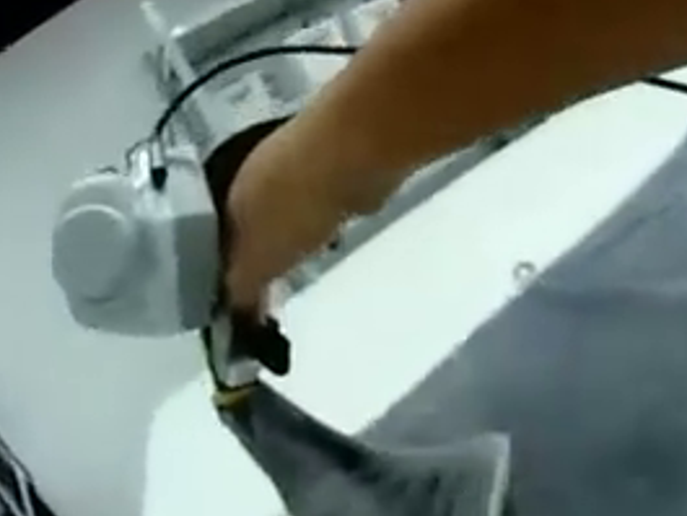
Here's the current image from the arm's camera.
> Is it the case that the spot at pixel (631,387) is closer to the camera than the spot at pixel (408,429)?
Yes.
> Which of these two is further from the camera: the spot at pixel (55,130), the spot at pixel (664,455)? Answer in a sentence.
The spot at pixel (55,130) is farther.
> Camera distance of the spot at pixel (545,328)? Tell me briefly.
Approximately 0.383 m.
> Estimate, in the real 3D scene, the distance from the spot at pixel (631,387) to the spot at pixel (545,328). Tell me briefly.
roughly 0.122 m
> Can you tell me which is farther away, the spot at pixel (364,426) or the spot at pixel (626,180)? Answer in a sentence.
The spot at pixel (626,180) is deeper.
